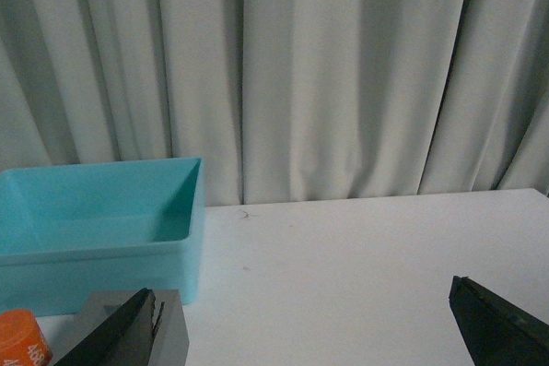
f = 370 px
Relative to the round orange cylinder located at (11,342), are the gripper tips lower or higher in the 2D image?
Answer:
Higher.
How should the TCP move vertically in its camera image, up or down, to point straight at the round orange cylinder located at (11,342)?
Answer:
Down.
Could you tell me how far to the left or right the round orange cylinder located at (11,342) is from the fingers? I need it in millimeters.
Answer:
226mm left.
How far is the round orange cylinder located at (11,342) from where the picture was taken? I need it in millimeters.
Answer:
320mm.
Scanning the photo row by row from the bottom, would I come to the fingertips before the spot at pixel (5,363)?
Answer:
No.
